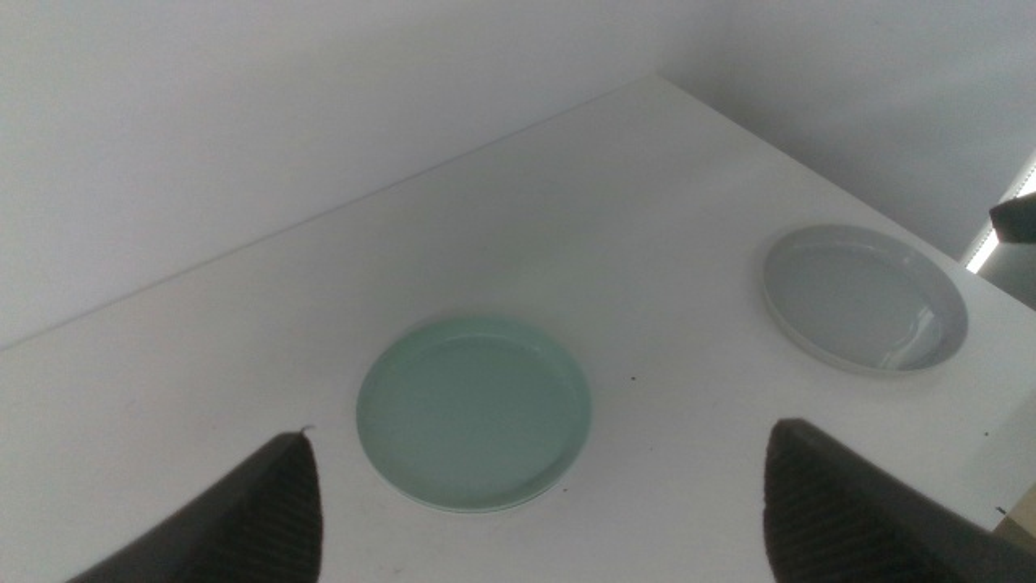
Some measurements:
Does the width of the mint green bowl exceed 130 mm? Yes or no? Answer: Yes.
